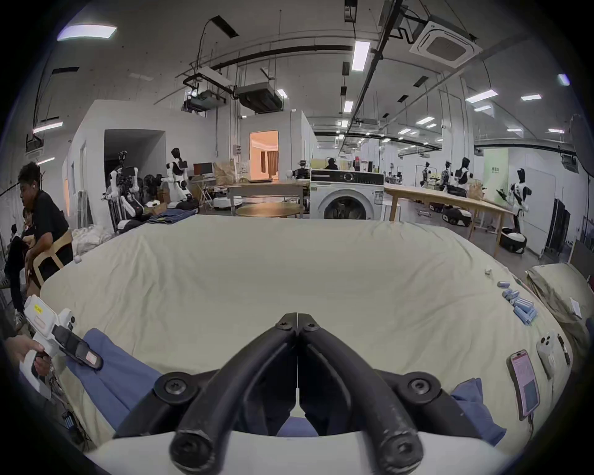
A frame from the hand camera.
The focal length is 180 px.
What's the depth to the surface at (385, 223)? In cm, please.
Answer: 86.6 cm
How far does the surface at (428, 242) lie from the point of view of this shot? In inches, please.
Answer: 24.3 in
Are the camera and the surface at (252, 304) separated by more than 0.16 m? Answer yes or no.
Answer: yes
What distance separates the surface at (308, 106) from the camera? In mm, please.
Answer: 6807 mm
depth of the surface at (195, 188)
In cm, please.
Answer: 409.4 cm
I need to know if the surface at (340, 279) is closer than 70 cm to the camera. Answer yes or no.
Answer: yes
